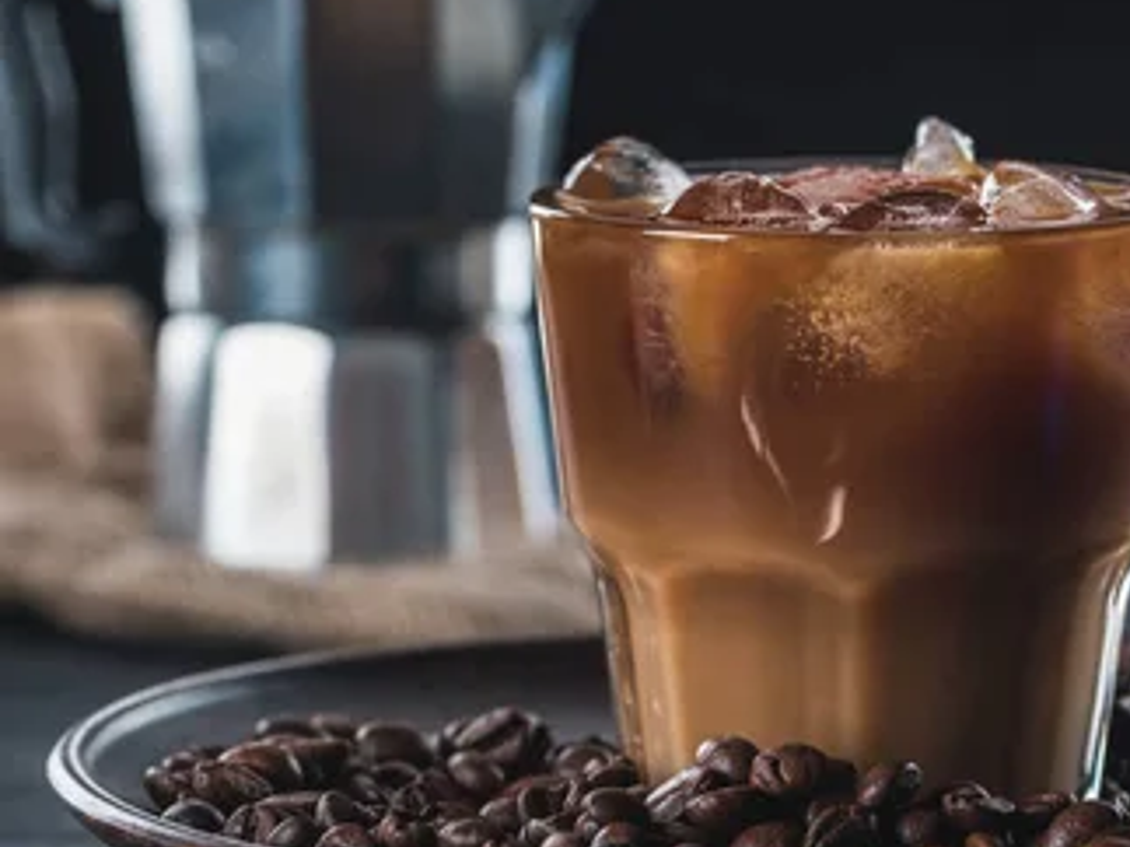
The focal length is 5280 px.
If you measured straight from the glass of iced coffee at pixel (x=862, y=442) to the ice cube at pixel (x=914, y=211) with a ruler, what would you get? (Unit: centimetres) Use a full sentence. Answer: The vector from the glass of iced coffee at pixel (x=862, y=442) to the ice cube at pixel (x=914, y=211) has a length of 3.2 centimetres.
